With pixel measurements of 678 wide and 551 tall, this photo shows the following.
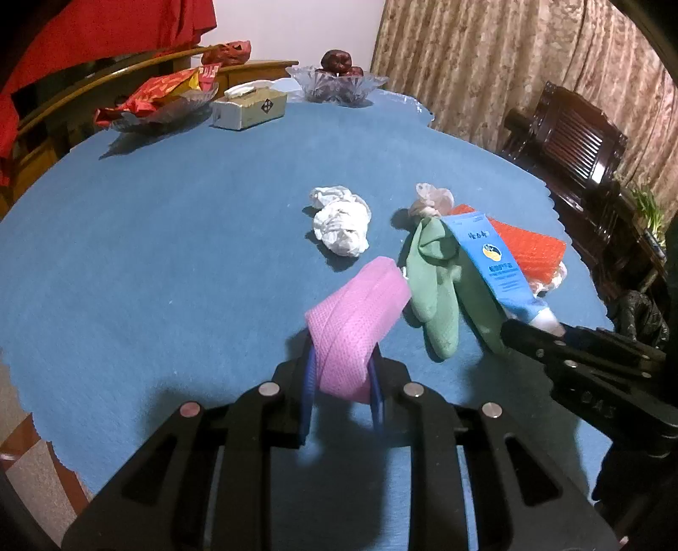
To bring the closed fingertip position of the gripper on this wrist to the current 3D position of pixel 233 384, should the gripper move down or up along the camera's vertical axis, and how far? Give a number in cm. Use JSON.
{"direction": "down", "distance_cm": 2.6}

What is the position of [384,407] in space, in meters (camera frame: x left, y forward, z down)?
(-0.013, 0.073, 0.040)

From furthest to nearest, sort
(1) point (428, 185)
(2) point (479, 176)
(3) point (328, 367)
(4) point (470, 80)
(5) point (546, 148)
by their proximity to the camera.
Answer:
(4) point (470, 80) → (5) point (546, 148) → (2) point (479, 176) → (1) point (428, 185) → (3) point (328, 367)

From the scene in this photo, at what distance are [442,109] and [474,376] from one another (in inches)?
91.48

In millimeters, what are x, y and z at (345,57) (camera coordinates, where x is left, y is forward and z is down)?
(-11, 473, -549)

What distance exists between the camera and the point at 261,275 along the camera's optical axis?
18.4 centimetres

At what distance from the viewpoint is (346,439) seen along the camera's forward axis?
0.396 feet

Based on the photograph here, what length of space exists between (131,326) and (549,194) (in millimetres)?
673

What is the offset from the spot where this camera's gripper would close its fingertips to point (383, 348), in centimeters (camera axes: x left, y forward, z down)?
(-2.7, 2.9, 0.9)

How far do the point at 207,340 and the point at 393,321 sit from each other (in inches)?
4.47

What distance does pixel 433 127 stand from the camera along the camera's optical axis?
1910 millimetres

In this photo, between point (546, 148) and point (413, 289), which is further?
point (546, 148)

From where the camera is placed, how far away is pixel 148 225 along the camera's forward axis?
0.672ft

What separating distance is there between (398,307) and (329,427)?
0.246ft

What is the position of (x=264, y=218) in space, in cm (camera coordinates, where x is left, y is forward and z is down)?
(7.1, 22.6, -5.5)

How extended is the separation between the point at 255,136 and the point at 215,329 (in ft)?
1.103

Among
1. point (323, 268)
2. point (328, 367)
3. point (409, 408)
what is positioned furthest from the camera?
point (323, 268)

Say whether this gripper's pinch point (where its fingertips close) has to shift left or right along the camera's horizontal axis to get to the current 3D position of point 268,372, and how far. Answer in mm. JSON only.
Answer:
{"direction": "left", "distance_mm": 42}

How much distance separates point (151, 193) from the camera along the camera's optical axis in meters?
0.239

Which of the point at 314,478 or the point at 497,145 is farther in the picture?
the point at 497,145

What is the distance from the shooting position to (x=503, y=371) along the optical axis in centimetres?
15.4

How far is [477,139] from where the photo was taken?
171.5 cm

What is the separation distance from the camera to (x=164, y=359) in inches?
5.16

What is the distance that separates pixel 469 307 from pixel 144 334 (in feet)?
0.766

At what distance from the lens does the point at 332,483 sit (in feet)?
0.339

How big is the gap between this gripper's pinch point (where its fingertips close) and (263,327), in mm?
56

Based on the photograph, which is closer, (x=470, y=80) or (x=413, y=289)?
(x=413, y=289)
